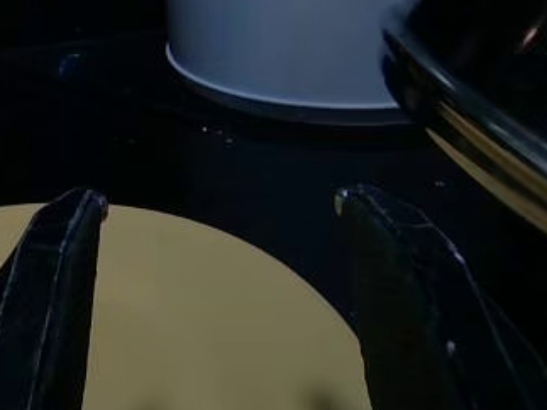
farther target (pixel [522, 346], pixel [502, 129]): pixel [502, 129]
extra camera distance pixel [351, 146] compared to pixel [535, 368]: 26.6 cm
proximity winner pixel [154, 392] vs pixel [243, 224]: pixel [154, 392]
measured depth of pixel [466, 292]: 8.1 cm
